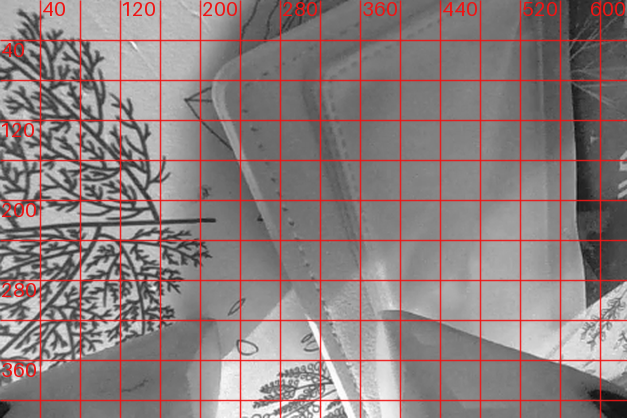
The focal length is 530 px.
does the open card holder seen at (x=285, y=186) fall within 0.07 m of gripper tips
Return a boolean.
true

